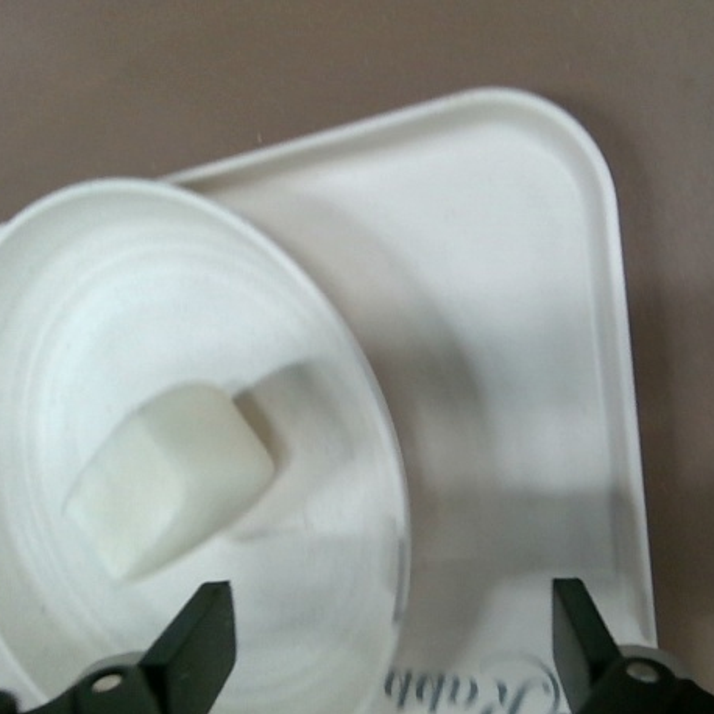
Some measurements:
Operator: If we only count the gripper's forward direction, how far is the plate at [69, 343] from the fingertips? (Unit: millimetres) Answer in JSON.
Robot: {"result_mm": 71}
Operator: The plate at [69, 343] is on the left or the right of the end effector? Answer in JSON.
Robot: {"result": "left"}
